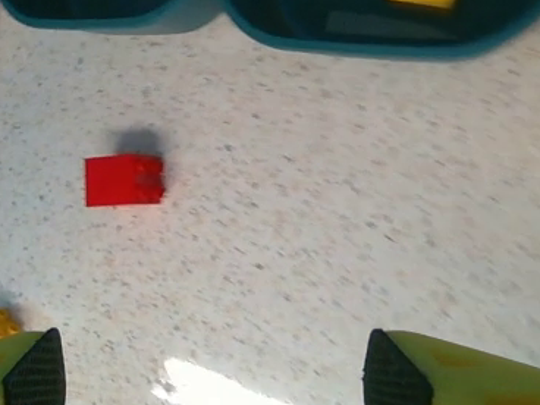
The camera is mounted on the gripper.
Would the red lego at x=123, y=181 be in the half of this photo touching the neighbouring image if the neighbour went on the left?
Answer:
yes
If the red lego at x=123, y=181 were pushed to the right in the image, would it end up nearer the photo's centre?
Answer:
yes
